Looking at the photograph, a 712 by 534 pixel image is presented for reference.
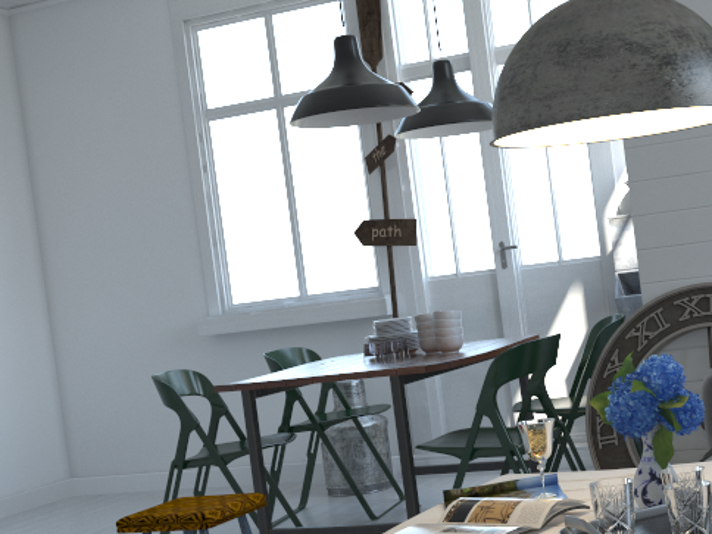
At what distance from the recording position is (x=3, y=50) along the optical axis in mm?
10067

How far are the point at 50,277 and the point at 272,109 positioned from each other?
7.37 ft

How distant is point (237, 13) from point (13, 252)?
2435 mm

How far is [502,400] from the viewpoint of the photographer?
8487 mm

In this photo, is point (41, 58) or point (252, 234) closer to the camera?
point (252, 234)

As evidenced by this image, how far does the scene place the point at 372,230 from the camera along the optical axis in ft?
28.2

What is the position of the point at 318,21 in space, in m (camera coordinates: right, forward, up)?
(-0.25, 9.02, 1.67)

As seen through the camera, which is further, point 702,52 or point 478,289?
point 478,289

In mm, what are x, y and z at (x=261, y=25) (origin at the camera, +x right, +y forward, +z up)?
(-645, 9226, 1669)

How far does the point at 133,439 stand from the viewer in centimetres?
982

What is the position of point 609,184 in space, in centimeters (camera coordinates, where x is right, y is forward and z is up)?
(158, 803, 51)

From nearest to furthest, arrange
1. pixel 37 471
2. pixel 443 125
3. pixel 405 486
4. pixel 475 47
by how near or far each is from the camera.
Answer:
pixel 405 486
pixel 443 125
pixel 475 47
pixel 37 471

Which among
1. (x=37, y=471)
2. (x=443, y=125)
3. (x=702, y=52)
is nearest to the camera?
(x=702, y=52)

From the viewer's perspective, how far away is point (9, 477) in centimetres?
956

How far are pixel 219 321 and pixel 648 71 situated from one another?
6781mm

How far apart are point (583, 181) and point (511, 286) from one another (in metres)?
0.82

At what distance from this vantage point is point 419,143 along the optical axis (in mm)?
8701

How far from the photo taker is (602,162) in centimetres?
804

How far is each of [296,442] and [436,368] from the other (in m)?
3.63

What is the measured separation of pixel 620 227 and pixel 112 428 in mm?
4403

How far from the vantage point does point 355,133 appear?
892 centimetres

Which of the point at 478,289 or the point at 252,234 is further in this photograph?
the point at 252,234

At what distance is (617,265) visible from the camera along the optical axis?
24.2ft
